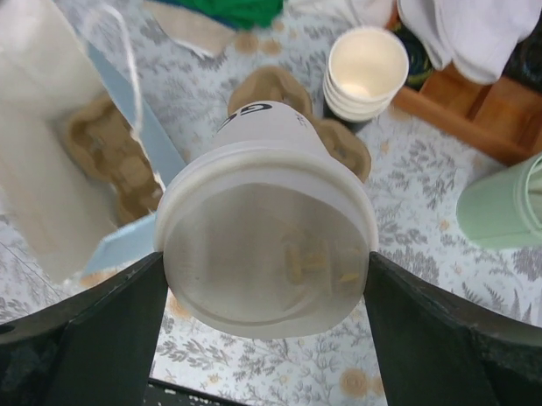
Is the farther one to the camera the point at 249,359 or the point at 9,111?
the point at 249,359

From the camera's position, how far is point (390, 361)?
0.112 metres

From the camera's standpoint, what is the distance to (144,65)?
0.601 meters

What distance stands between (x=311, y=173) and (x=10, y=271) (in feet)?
1.929

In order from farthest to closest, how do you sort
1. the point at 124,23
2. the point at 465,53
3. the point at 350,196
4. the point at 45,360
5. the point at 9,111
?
1. the point at 124,23
2. the point at 465,53
3. the point at 9,111
4. the point at 350,196
5. the point at 45,360

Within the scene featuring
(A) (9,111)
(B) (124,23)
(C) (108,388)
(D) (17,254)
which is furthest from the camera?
(B) (124,23)

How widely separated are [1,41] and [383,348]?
1.202 ft

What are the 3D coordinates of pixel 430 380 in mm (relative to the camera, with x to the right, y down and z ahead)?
(36, 40, 85)

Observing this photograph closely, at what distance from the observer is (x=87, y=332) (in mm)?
80

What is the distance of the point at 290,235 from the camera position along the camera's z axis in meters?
0.133

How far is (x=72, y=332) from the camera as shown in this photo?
0.075m

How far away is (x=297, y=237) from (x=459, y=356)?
0.069 m

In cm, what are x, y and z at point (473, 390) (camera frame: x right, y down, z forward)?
(3.6, 3.4, 6.7)

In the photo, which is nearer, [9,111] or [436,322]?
[436,322]

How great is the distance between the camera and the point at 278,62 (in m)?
0.598

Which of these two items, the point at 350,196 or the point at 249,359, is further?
the point at 249,359

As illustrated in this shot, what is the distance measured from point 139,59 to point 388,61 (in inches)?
15.37

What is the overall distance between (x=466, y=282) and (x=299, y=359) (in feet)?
0.852

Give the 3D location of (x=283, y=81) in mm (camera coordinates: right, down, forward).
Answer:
(16, -164, 514)

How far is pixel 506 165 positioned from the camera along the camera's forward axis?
560 millimetres

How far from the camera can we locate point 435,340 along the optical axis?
0.082 metres

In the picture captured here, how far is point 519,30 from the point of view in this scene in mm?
507

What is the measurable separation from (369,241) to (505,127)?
21.50 inches
